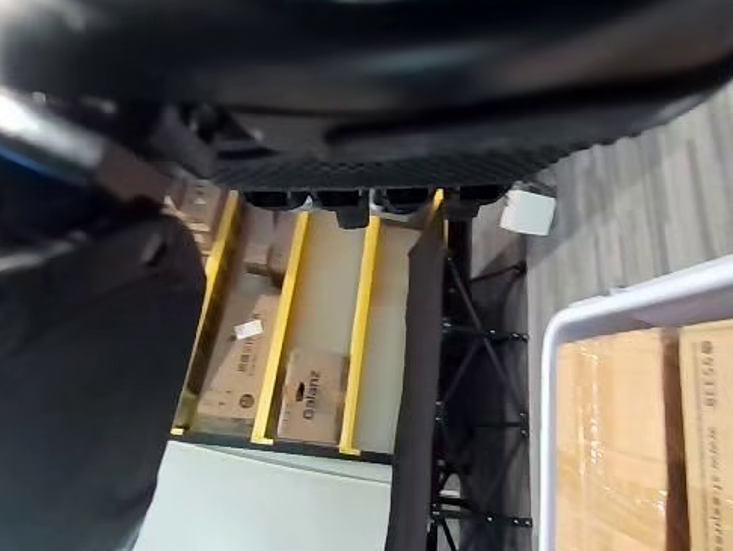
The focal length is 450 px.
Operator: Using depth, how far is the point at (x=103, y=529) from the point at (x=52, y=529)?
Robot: Estimated: 0.4 inches.
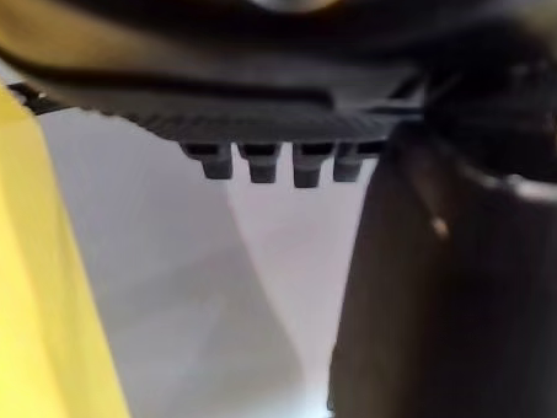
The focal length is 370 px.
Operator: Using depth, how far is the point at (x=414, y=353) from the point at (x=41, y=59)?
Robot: Estimated: 2.6 inches.
